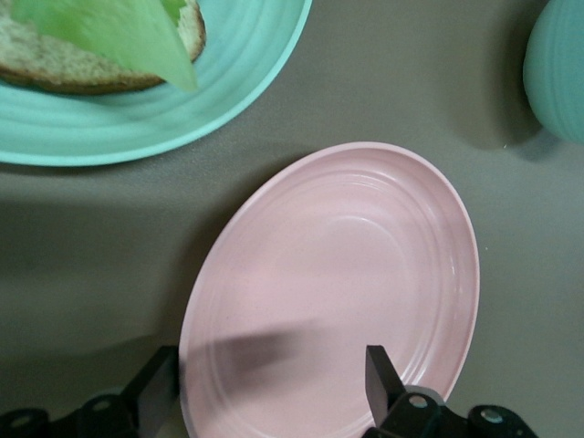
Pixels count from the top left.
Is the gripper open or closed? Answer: The gripper is open.
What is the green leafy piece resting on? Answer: A slice of bread
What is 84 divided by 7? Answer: It's 12
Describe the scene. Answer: A pink plate lies on a grey surface near the black gripper fingers. At the top left, a teal plate holds a slice of bread with a green leafy piece on top. Part of a rounded teal object is visible at the top right.
In the wrist view, how should the gripper be shifted to sit in line with the pink plate at 346,265? Answer: right 4.0 centimetres / up 3.4 centimetres
